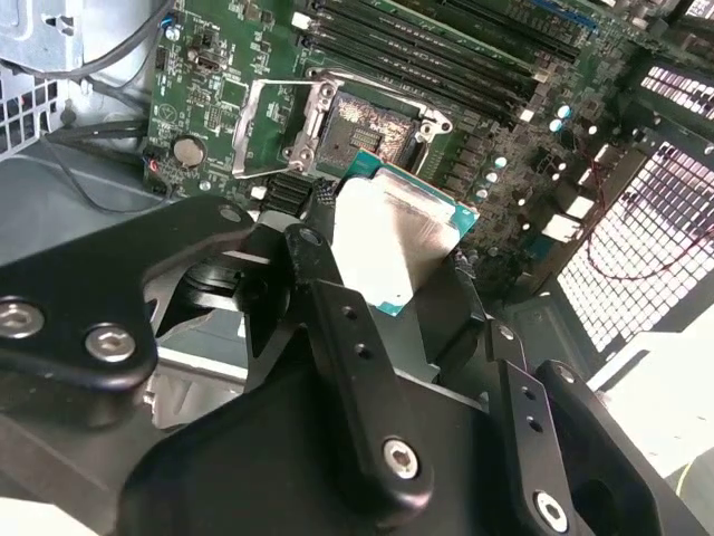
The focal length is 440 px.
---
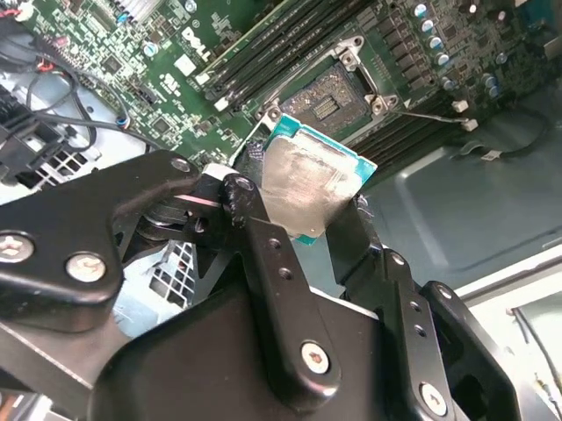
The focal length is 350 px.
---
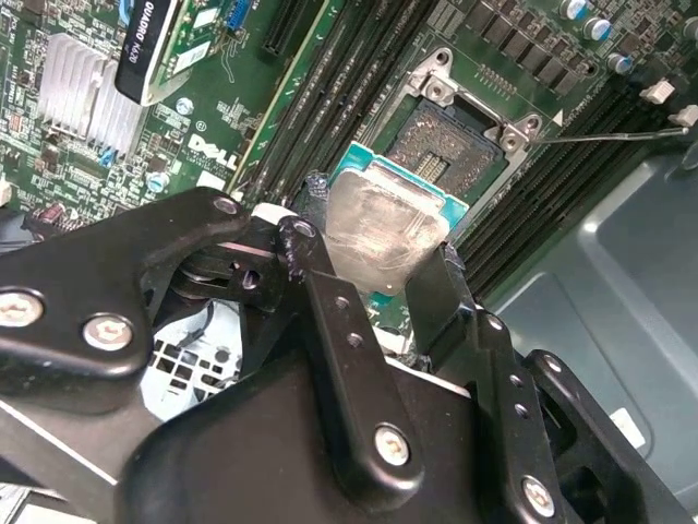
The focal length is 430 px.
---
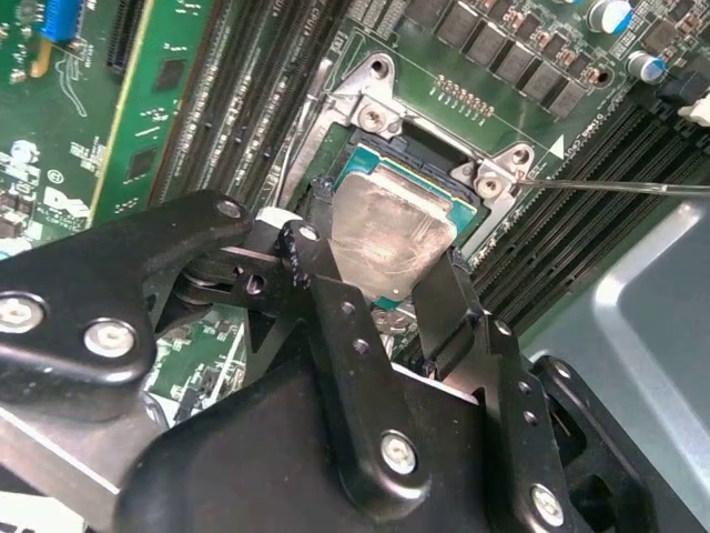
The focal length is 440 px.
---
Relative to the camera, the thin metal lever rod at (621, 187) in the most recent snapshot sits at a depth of 11 cm.
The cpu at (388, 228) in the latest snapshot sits 14 cm from the camera.
